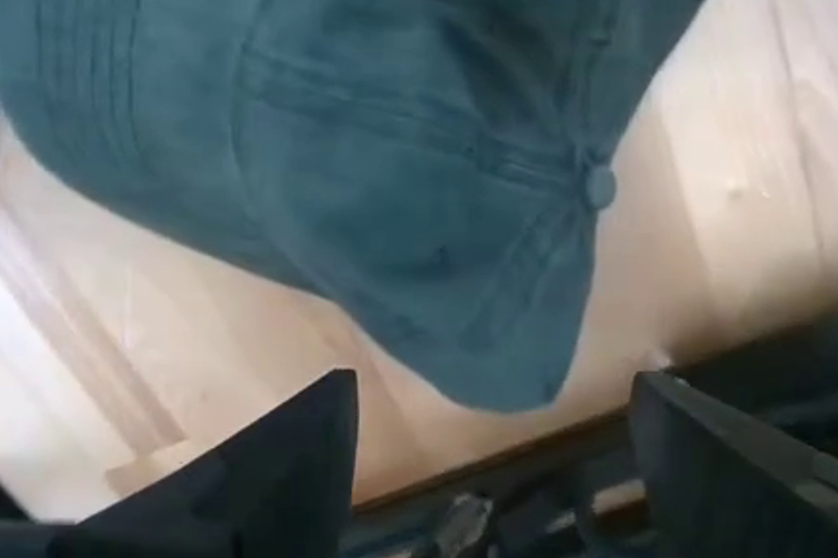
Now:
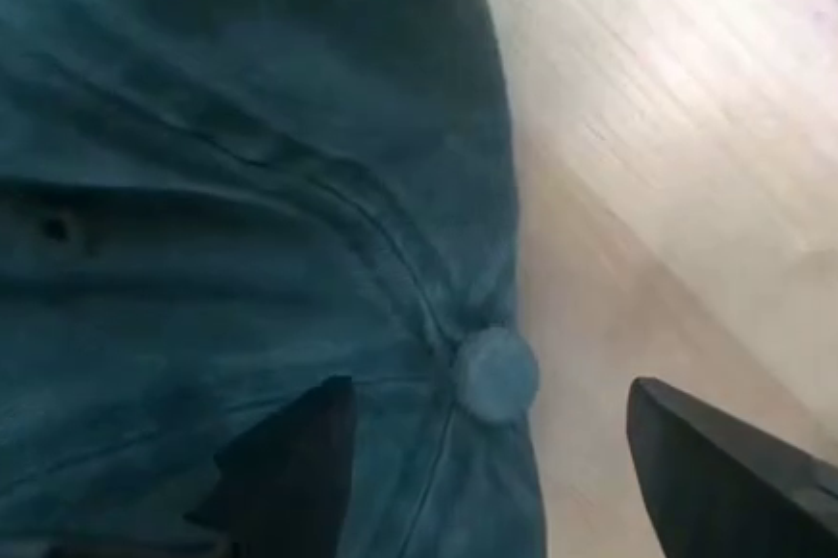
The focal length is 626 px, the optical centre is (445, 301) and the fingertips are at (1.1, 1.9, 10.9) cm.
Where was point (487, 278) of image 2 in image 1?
[608, 145]
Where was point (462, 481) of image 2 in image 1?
[566, 230]
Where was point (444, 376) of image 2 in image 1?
[576, 179]
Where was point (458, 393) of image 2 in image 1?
[582, 187]
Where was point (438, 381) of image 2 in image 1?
[571, 181]
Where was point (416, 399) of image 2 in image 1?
[556, 186]
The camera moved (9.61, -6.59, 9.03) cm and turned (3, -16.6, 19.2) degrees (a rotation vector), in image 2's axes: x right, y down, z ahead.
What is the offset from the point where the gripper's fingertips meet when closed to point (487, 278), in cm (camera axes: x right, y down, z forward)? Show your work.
Match in image 1: (608, 145)
Lens distortion: small
With the camera's turn undone = (608, 145) rotated by (-3, 16.6, -19.2) degrees = (751, 82)
Disparity in x = 751 − 487 = 264 px
Pixels from centre = 751 − 445 = 306 px
Depth = (focal length × move right − pixels from centre × move ahead) / disparity = (626 × 9.61 − 306 × 9.03) / 264 = (6015.86 − 2763.18) / 264 = 3252.68 / 264 = 12.3 cm
Right of the camera = (x − centre x) × depth / focal length = (487 − 445) × 12.3 / 626 = 0.8 cm
Down from the camera = (y − centre y) × depth / focal length = (278 − 301) × 12.3 / 626 = -0.5 cm
Offset = (right, down, depth) − fingertips = (0.8, -0.5, 12.3) − (1.1, 1.9, 10.9) = (-0.3, -2.4, 1.4) cm
Between the fingers? no
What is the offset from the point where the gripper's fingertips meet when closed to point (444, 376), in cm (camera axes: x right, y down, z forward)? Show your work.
Match in image 1: (576, 179)
Lens distortion: small
With the camera's turn undone = (576, 179) rotated by (-3, 16.6, -19.2) degrees = (728, 131)
Disparity in x = 728 − 444 = 284 px
Pixels from centre = 728 − 445 = 283 px
Depth = (focal length × move right − pixels from centre × move ahead) / disparity = (626 × 9.61 − 283 × 9.03) / 284 = (6015.86 − 2555.49) / 284 = 3460.37 / 284 = 12.2 cm
Right of the camera = (x − centre x) × depth / focal length = (444 − 445) × 12.2 / 626 = 0.0 cm
Down from the camera = (y − centre y) × depth / focal length = (376 − 301) × 12.2 / 626 = 1.5 cm
Offset = (right, down, depth) − fingertips = (0.0, 1.5, 12.2) − (1.1, 1.9, 10.9) = (-1.1, -0.4, 1.3) cm
Between the fingers? maybe
